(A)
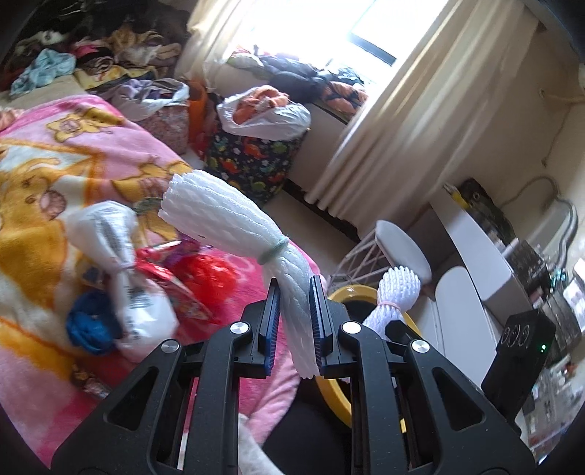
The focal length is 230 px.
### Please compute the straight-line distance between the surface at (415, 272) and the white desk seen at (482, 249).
About 12 inches, straight-line.

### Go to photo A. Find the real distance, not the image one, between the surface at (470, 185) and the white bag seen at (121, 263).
64 inches or so.

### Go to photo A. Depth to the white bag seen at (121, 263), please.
The depth is 6 inches.

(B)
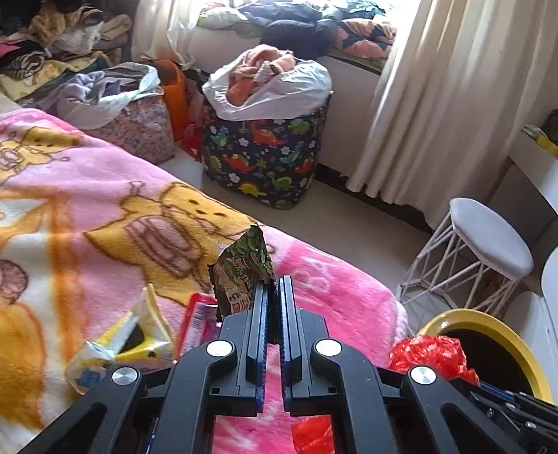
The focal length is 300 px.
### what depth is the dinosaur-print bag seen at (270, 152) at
Roughly 45 inches.

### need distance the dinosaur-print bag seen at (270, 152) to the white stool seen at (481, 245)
My estimate is 32 inches.

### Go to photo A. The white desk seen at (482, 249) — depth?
24 inches from the camera.

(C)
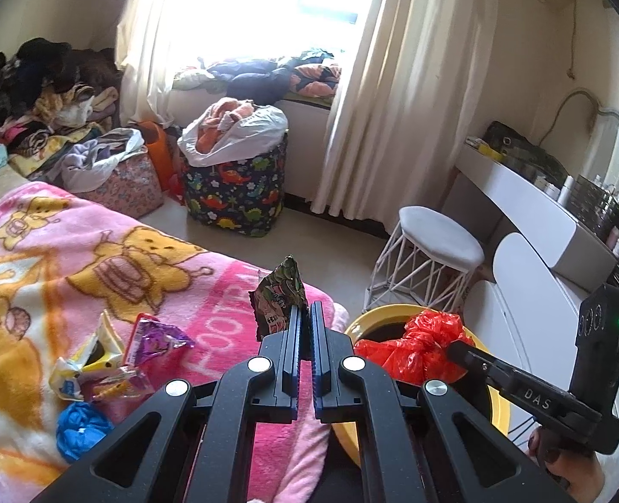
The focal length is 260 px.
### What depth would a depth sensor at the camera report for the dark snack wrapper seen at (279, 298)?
Maybe 5 inches.

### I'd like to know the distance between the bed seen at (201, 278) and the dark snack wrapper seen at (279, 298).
Close to 10 inches.

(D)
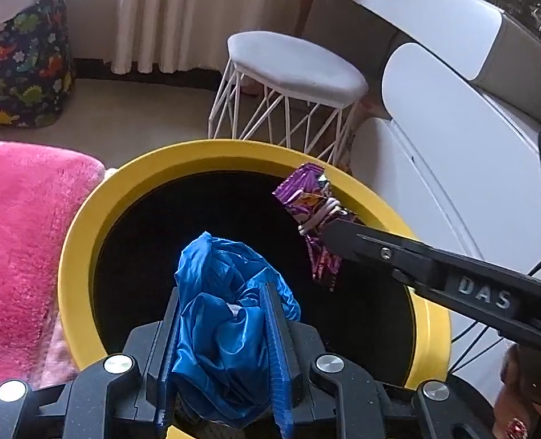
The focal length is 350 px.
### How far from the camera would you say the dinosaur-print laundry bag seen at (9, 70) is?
The dinosaur-print laundry bag seen at (9, 70) sits about 30 inches away.

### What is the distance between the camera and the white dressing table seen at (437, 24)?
The white dressing table seen at (437, 24) sits about 22 inches away.

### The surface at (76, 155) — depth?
Estimated at 12 inches.

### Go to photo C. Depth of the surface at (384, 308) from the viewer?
14 inches.

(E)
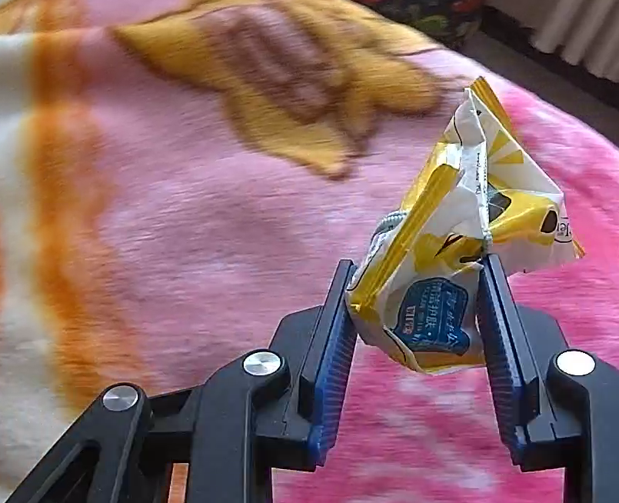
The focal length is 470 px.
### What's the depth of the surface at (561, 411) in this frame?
Maybe 3 inches.

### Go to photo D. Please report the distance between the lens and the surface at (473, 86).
About 19 inches.

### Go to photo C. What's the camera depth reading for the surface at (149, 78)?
Roughly 43 inches.

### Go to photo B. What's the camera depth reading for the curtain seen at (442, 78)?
Approximately 40 inches.

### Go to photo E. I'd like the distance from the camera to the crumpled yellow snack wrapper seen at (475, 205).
It's about 4 inches away.

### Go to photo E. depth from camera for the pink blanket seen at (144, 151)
Around 8 inches.

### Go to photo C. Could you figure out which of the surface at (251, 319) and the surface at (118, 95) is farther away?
I think the surface at (118, 95).

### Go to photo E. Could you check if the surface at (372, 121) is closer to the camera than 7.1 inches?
Nope.

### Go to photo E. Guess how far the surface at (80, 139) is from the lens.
That's 8 inches.

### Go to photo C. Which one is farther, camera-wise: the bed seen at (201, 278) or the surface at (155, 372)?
I think the bed seen at (201, 278).

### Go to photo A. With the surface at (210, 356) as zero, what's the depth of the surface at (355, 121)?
It's 43 inches farther away.

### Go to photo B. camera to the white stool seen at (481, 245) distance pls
27 inches from the camera.

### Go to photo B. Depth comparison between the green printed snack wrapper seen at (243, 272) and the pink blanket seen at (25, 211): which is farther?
The farther one is the pink blanket.

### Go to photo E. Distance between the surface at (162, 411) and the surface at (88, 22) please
Somewhere around 10 inches.

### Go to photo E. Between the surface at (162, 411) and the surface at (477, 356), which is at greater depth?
My answer is the surface at (477, 356).

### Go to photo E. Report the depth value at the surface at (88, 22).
10 inches.

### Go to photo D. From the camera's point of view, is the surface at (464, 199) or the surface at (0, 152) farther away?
The surface at (464, 199), by depth.

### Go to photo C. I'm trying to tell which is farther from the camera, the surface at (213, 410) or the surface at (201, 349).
The surface at (201, 349).

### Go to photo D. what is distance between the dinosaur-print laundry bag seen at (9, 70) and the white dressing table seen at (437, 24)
Estimated: 44 inches.

